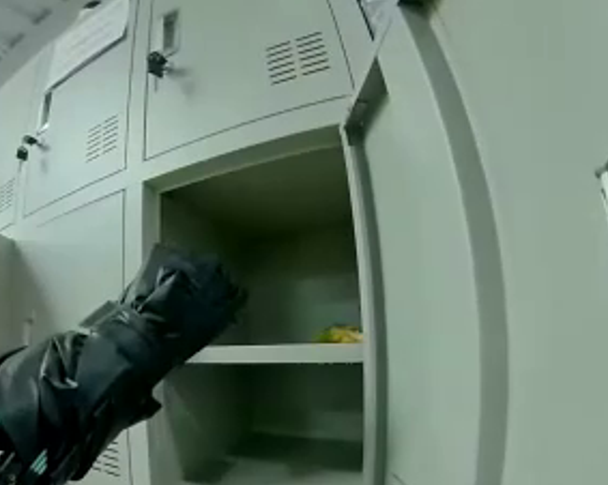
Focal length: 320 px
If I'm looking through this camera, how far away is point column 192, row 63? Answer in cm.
40.6 cm
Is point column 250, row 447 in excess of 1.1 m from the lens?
nope
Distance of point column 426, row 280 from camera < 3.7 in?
nope
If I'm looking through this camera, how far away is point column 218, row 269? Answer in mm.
234 mm
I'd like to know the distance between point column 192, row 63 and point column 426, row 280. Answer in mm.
394 mm
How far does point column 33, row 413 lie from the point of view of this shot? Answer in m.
0.102 m
